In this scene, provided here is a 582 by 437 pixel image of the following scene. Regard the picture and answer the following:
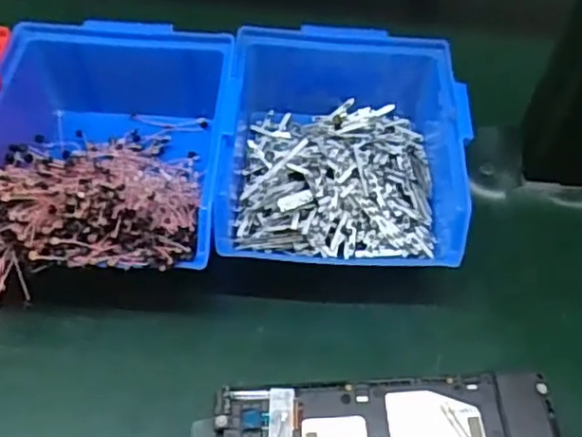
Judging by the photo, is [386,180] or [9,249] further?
[386,180]

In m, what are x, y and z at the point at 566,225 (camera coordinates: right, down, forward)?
(0.162, 0.004, 0.379)

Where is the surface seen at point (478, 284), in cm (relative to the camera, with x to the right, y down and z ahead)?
(10.4, 3.6, 35.7)

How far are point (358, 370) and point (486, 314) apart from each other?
77 mm

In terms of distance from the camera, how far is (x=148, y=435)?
305 mm

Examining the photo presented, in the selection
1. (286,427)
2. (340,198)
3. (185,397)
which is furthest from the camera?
(340,198)

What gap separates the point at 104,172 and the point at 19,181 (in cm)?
4.1

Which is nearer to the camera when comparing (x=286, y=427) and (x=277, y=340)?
(x=286, y=427)

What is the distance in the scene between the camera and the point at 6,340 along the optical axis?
12.81 inches

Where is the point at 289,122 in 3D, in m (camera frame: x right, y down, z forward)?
(-0.001, -0.060, 0.411)

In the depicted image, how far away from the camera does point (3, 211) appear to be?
313 mm

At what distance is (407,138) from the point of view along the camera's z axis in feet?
1.273

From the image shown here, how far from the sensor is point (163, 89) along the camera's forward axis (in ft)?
1.342

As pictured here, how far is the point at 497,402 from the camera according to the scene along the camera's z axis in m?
0.289

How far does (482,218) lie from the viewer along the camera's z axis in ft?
1.257

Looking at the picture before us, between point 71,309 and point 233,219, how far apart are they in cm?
9.5

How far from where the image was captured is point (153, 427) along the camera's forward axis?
0.307m

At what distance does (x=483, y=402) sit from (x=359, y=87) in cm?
20.3

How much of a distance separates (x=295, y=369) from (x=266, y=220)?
3.12 inches

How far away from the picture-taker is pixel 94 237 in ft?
1.036

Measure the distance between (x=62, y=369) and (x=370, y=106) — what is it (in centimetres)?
23.1

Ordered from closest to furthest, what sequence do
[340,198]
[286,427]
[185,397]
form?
[286,427] < [185,397] < [340,198]

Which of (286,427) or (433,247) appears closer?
(286,427)
